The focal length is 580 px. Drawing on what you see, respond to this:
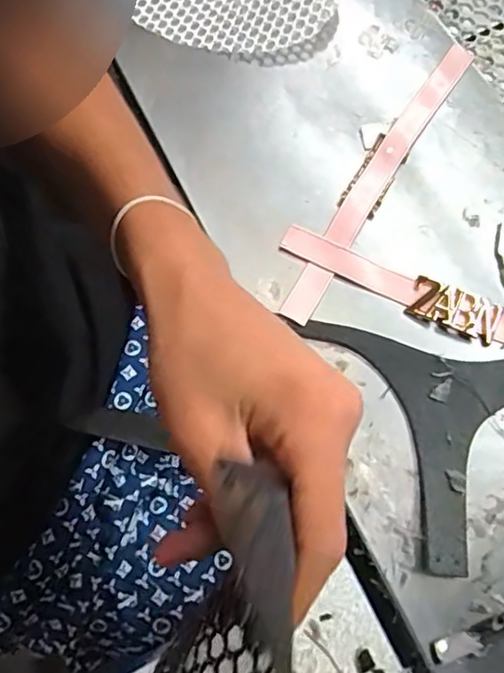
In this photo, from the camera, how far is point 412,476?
14.66 inches

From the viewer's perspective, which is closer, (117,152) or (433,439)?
(117,152)

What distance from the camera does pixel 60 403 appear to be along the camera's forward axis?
44.0 cm

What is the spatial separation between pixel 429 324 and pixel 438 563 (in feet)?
0.479

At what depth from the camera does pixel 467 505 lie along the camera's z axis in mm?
364

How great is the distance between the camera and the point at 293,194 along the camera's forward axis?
419 millimetres

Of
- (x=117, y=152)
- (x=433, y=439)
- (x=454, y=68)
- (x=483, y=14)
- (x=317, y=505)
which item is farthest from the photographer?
(x=483, y=14)

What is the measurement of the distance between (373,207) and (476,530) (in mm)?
222

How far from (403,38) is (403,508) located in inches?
13.80

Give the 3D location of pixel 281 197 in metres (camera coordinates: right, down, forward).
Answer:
(0.022, -0.102, 0.417)

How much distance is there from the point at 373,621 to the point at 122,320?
11.48 inches

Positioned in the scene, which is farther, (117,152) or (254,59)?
(254,59)

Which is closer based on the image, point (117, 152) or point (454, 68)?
point (117, 152)

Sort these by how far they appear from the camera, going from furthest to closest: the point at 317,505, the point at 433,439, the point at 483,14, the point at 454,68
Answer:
the point at 483,14, the point at 454,68, the point at 433,439, the point at 317,505

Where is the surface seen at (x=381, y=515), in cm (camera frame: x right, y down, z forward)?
(8.0, 10.8, 36.8)

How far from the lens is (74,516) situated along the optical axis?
0.447 metres

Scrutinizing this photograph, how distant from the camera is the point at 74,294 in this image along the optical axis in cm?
49.1

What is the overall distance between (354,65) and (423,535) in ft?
1.143

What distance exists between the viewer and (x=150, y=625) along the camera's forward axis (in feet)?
1.508

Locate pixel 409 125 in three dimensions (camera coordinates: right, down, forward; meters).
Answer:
(0.120, -0.161, 0.425)

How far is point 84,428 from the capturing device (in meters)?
0.445

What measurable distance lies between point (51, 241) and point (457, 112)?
0.342 meters

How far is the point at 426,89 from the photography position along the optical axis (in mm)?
427
